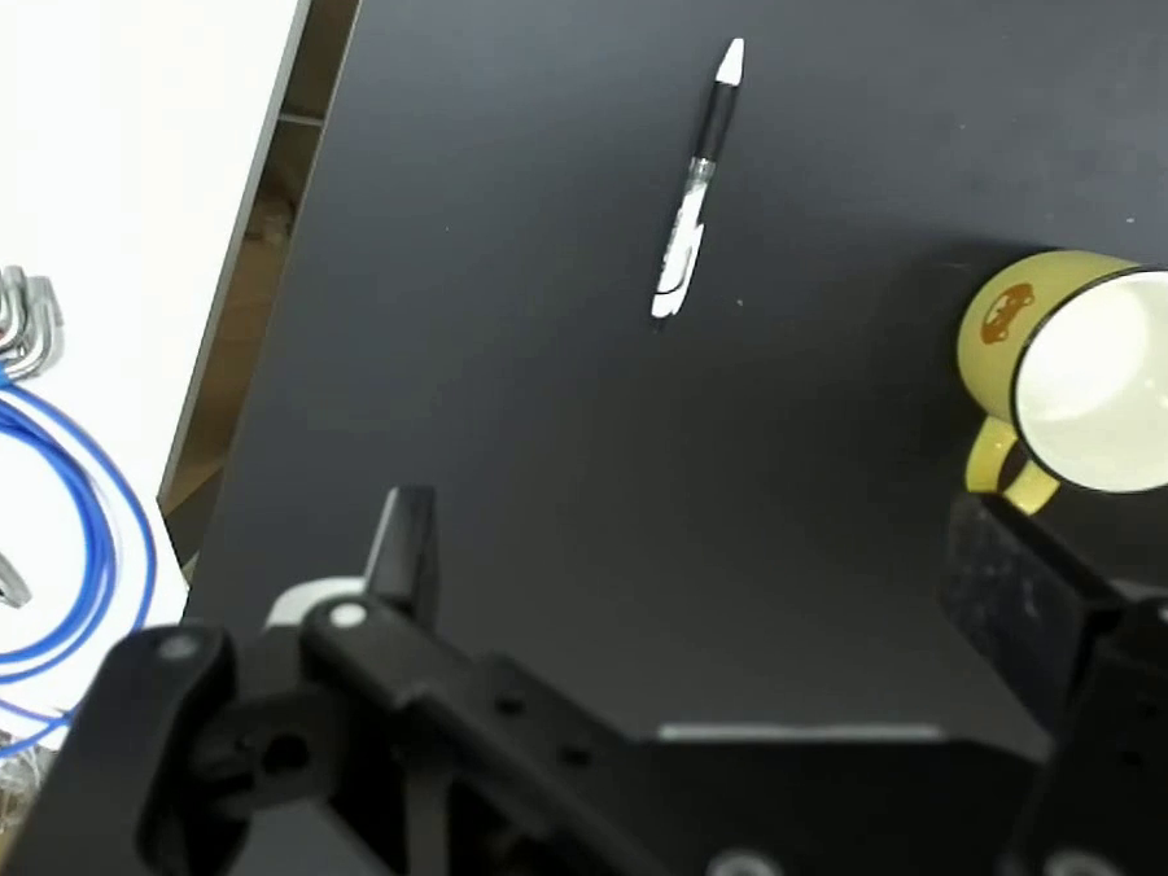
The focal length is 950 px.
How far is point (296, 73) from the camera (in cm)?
51.6
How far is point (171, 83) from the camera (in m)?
0.483
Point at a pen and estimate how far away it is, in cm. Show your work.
Pixel: (696, 184)
Opposite edges: (662, 319), (740, 39)
Span in the image = √((740 − 662)² + (319 − 39)²) = 291 px
Real span ≈ 13.1 cm
Depth = focal length × real span ÷ span in the image = 950 × 13.1 ÷ 291 = 42.8 cm
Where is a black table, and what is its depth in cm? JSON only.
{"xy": [528, 331], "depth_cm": 48.2}
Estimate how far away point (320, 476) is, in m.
0.520
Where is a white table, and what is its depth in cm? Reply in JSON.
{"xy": [139, 240], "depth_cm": 51.0}
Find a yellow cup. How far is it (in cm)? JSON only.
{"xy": [1105, 372], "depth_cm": 37.7}
